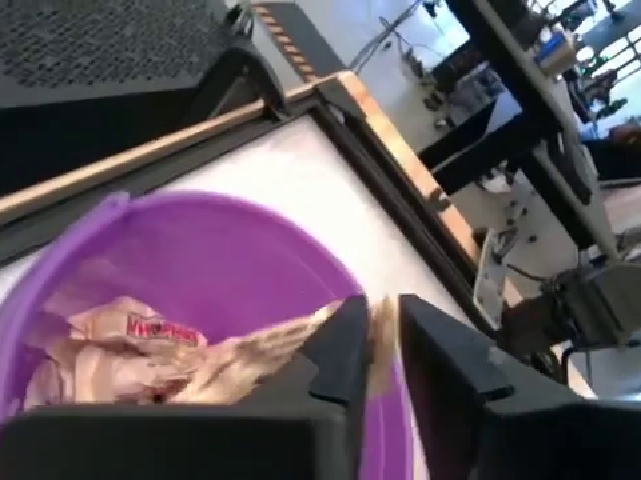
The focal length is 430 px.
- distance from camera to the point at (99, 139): 28 in.
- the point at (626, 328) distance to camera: 17 in.
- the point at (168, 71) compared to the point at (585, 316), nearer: The point at (585, 316).
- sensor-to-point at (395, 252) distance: 18 in.
